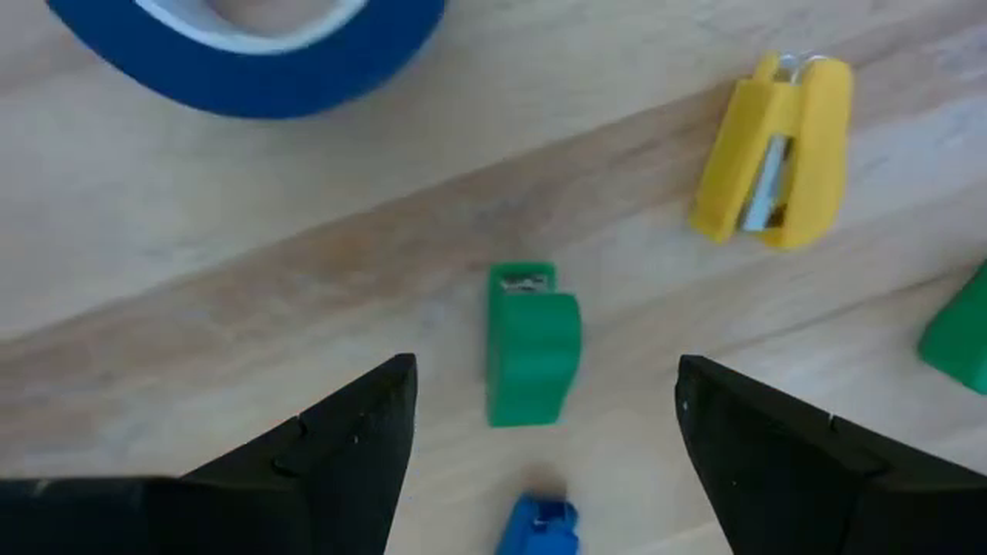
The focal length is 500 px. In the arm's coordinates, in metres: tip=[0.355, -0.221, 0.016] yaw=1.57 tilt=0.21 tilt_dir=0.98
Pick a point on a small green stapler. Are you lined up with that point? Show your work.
Small green stapler: pixel (531, 343)
Where the gripper would land: (543, 369)
Offset right in the picture ≈ -0.003 m
Offset up in the picture ≈ 0.007 m
Picture right, in the arm's axes = (cos(yaw), sin(yaw)) = (cos(1.57), sin(1.57)) = (0.001, 1.000)
Picture up, in the arm's axes = (-sin(yaw), cos(yaw)) = (-1.000, 0.001)
Move = offset right × picture right + offset up × picture up = -0.003 × (0.001, 1.000) + 0.007 × (-1.000, 0.001) = (-0.007, -0.003) m
Goal = tip + move = (0.355, -0.221) + (-0.007, -0.003) = (0.348, -0.224) m
Distance to move = √((-0.007)² + (-0.003)²) = 0.008 m
Lined up (within 0.02 m)? 0.008 < 0.02, so yes
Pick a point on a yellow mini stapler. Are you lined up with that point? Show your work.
Yellow mini stapler: pixel (771, 150)
Where the gripper would land: (543, 369)
Offset right in the picture ≈ 0.054 m
Offset up in the picture ≈ 0.043 m
Picture right, in the arm's axes = (cos(yaw), sin(yaw)) = (cos(1.57), sin(1.57)) = (0.001, 1.000)
Picture up, in the arm's axes = (-sin(yaw), cos(yaw)) = (-1.000, 0.001)
Move = offset right × picture right + offset up × picture up = 0.054 × (0.001, 1.000) + 0.043 × (-1.000, 0.001) = (-0.043, 0.054) m
Goal = tip + move = (0.355, -0.221) + (-0.043, 0.054) = (0.312, -0.167) m
Distance to move = √((-0.043)² + 0.054²) = 0.069 m
Lined up (within 0.02 m)? 0.069 ≥ 0.02, so no
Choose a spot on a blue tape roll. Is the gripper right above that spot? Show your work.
Blue tape roll: pixel (242, 53)
Where the gripper would land: (543, 369)
Offset right in the picture ≈ -0.048 m
Offset up in the picture ≈ 0.064 m
Picture right, in the arm's axes = (cos(yaw), sin(yaw)) = (cos(1.57), sin(1.57)) = (0.001, 1.000)
Picture up, in the arm's axes = (-sin(yaw), cos(yaw)) = (-1.000, 0.001)
Move = offset right × picture right + offset up × picture up = -0.048 × (0.001, 1.000) + 0.064 × (-1.000, 0.001) = (-0.064, -0.048) m
Goal = tip + move = (0.355, -0.221) + (-0.064, -0.048) = (0.291, -0.269) m
Distance to move = √((-0.064)² + (-0.048)²) = 0.080 m
Lined up (within 0.02 m)? 0.080 ≥ 0.02, so no
